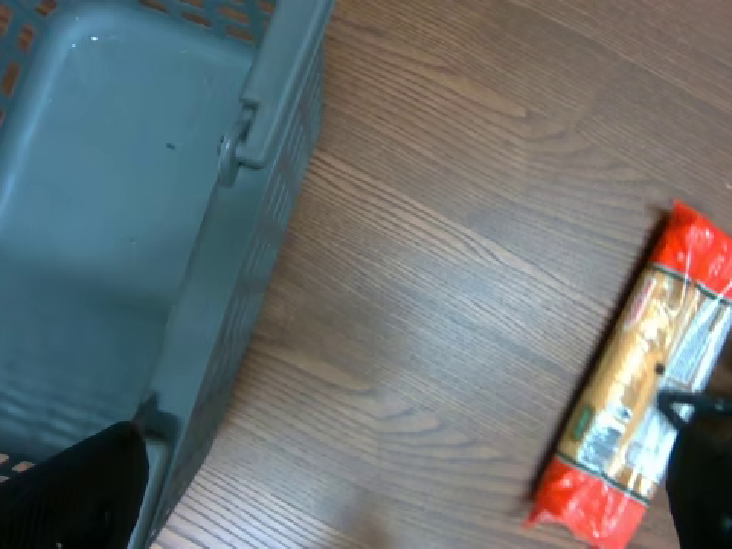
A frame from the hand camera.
Q1. Quick one: depth of point [680, 49] in cm? Roughly is fine.
A1. 44 cm

Q2. What's the z-distance of point [595, 447] from the camera in cm? Roughly is fine.
A2. 39 cm

Q3. please estimate depth for point [706, 258]
In cm, please. Roughly is fine.
A3. 40 cm

Q4. Calculate the distance from point [290, 420] to point [680, 49]. In cm, please. Roughly is fine.
A4. 49 cm

